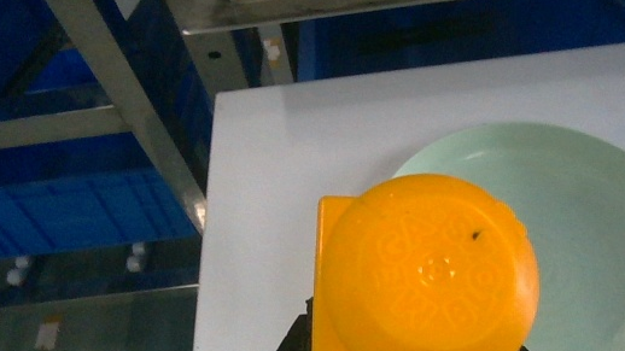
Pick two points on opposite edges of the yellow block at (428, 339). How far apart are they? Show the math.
Real size ≈ 3.0 cm
Edges: (312, 339), (522, 340)
Size in the image = √((522 − 312)² + (340 − 339)²) = 210 px
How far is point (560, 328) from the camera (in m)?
0.256
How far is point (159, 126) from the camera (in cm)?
52.0
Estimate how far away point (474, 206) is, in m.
0.067
